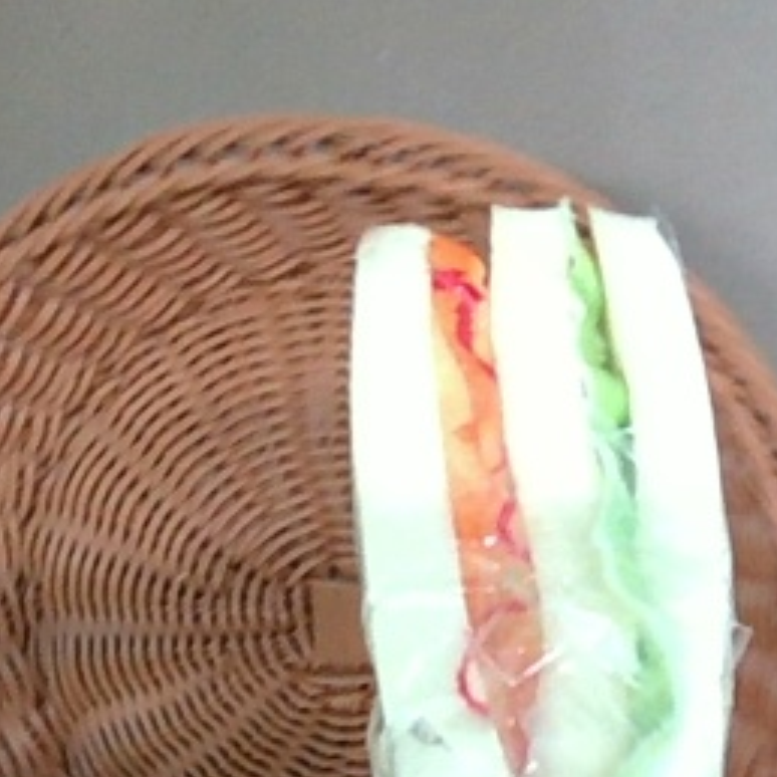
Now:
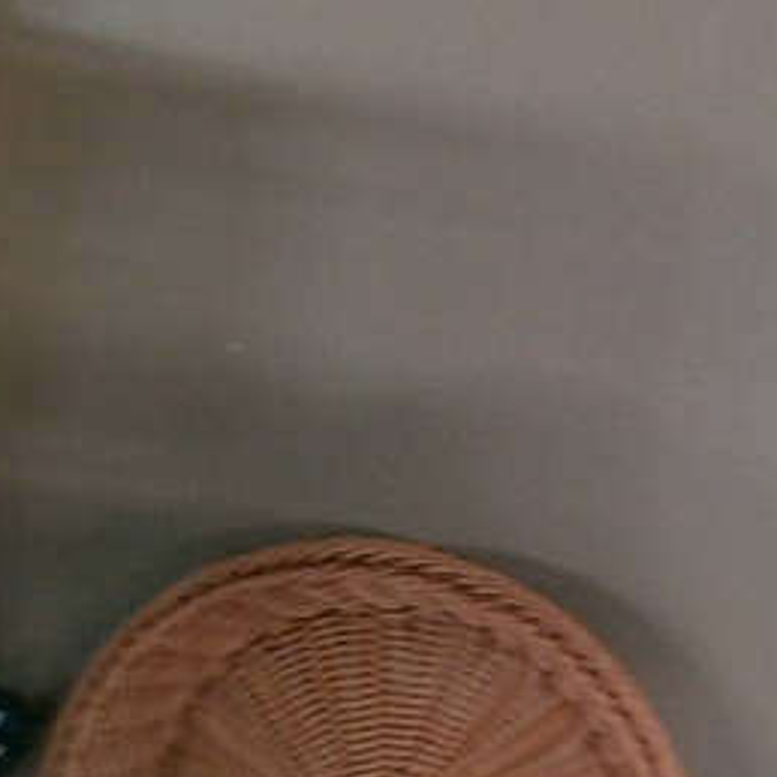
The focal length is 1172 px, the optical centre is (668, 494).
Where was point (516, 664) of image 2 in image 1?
hidden
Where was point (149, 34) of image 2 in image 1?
out of view
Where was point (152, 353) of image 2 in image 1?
out of view
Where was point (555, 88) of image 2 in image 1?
out of view
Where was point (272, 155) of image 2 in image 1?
out of view
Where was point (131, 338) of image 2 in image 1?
out of view
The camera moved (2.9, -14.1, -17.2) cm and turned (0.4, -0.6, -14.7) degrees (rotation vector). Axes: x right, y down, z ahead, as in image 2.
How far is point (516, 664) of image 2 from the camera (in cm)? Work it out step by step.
Same point in image 1: hidden, so can't triangulate
Depth by eye ≈ 52.3 cm
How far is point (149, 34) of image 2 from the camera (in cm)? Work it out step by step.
Same point in image 1: out of view, so can't triangulate
Depth by eye ≈ 50.9 cm
